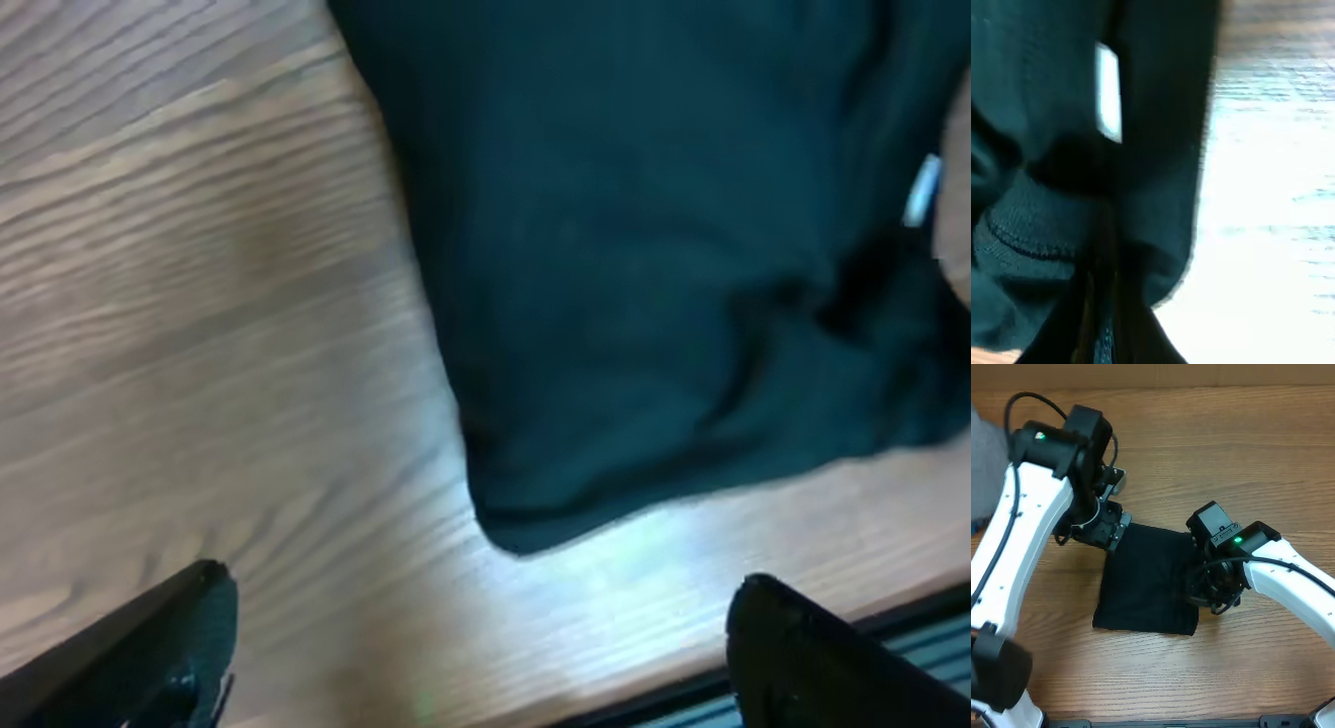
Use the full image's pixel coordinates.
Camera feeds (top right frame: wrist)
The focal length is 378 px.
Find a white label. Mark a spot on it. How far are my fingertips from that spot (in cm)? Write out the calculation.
Where the fingertips would meet: at (1100, 291), depth ~ 9.5 cm
White label: at (1107, 93), depth ~ 12.3 cm
Forward = object depth - fingertip depth = 12.3 - 9.5 = 2.8 cm
Right of the fingertips ~ 0.2 cm
Down from the fingertips ~ -5.5 cm
Distance = sqrt(forward**2 + right**2 + down**2) = sqrt(2.8**2 + 0.2**2 + (-5.5)**2) = 6.2 cm
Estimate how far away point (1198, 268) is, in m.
0.16
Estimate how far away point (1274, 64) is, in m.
0.11
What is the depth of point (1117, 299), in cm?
7.4
